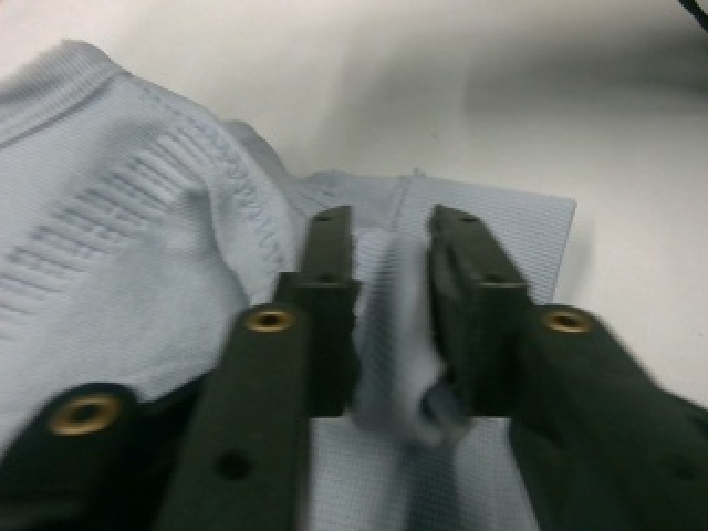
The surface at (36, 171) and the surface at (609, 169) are 21 centimeters apart.
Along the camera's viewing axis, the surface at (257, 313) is 8 centimeters out.
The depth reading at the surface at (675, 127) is 20 centimeters.
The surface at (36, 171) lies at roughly 16 centimeters from the camera.
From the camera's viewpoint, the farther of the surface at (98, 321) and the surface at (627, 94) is the surface at (627, 94).
